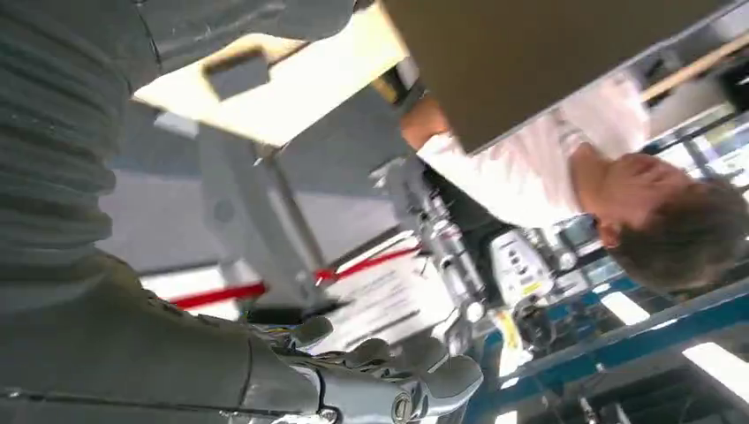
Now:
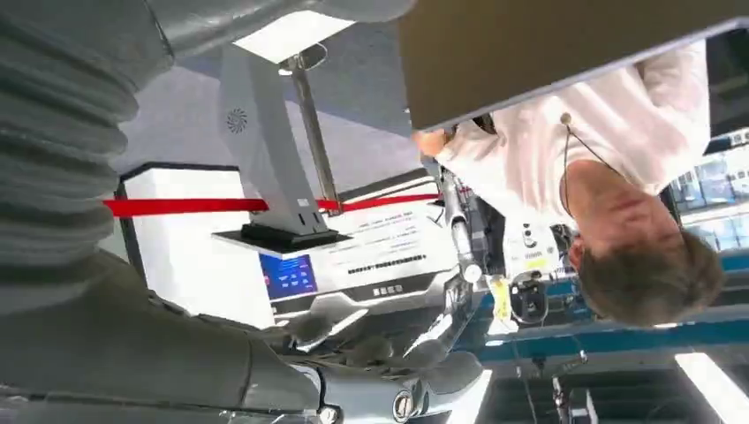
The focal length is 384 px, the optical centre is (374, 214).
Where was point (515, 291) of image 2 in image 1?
[519, 319]
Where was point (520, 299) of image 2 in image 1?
[526, 326]
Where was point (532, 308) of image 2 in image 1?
[539, 333]
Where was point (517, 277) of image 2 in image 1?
[517, 305]
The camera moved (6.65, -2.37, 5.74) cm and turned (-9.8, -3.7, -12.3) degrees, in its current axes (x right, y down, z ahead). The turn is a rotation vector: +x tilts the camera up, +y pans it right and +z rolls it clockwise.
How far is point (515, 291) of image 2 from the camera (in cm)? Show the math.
In image 1: (519, 319)
Lens distortion: small
With the camera's turn undone = (519, 319) rotated by (9.8, 3.7, 12.3) degrees = (523, 283)
Parallax in x = 523 − 515 = 8 px, too small to triangulate
Depth by eye ≈ 204.3 cm
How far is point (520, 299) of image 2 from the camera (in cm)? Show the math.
In image 1: (526, 326)
Lens distortion: small
With the camera's turn undone = (526, 326) rotated by (9.8, 3.7, 12.3) degrees = (528, 291)
Parallax in x = 528 − 520 = 8 px, too small to triangulate
Depth by eye ≈ 204.0 cm
